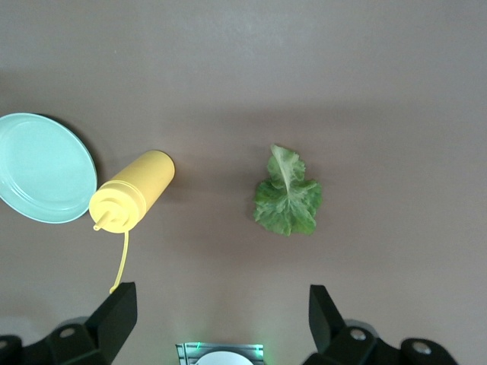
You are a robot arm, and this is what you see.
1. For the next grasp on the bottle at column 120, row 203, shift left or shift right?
left
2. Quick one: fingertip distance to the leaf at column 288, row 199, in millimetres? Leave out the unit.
340
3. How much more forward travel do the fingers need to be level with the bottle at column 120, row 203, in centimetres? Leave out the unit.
19
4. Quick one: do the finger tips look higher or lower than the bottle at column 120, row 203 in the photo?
lower
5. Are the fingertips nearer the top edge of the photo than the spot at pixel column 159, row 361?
yes
